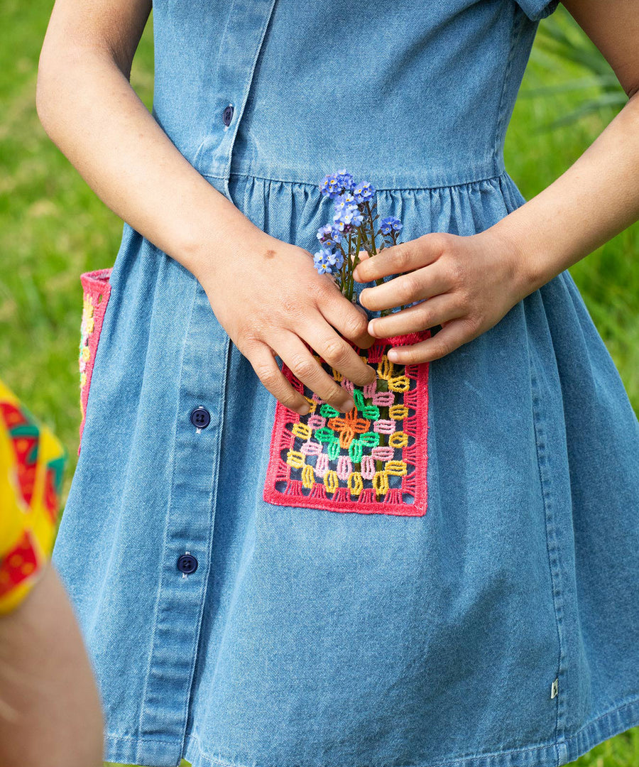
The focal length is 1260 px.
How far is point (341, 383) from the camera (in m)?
0.89
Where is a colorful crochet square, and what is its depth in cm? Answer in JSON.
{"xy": [356, 442], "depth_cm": 88.5}
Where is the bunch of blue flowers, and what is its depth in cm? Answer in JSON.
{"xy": [351, 229], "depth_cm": 85.3}
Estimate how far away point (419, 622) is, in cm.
86.4
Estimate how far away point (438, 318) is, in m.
0.85
